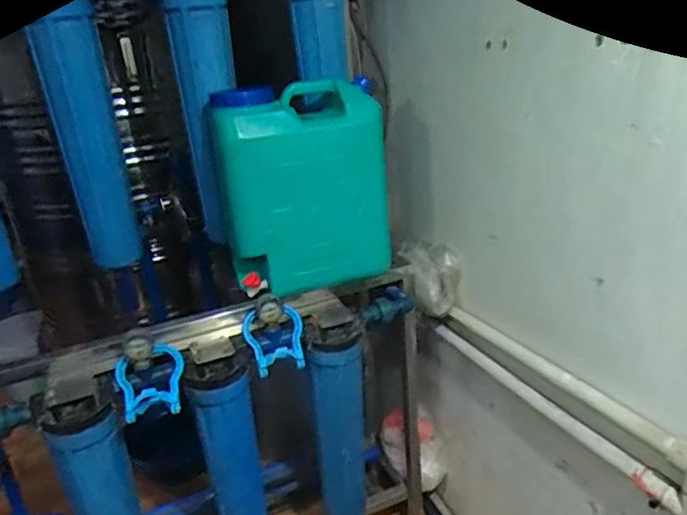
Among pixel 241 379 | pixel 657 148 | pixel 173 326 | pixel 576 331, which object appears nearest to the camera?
pixel 657 148

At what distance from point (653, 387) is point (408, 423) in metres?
0.677

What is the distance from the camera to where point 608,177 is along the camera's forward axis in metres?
0.838

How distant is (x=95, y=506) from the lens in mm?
1061

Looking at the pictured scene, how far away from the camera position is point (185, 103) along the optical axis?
3.672 feet

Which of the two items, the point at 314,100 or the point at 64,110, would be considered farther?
the point at 314,100

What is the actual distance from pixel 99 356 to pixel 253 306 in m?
0.300

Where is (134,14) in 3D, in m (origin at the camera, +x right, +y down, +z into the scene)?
(-0.600, -0.697, 1.640)

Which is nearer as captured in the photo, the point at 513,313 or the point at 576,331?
the point at 576,331

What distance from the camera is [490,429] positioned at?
135.2 cm

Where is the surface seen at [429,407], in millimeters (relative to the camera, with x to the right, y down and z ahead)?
(228, 397, 1508)

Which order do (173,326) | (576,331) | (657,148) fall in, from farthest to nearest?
(173,326) > (576,331) > (657,148)

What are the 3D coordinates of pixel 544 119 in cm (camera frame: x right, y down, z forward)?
(33.6, -23.1, 95.4)

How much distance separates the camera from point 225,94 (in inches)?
42.32

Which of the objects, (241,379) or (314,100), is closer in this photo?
(241,379)

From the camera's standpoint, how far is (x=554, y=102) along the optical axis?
922 millimetres

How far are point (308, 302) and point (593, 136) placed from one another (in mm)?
622

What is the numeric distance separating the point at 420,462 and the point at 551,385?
563 millimetres

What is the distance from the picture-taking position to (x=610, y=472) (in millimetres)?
1002

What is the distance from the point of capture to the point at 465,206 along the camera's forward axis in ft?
3.951

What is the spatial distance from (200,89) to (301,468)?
1.046 meters

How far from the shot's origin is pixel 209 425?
105.3cm

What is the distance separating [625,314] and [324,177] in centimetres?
57.8
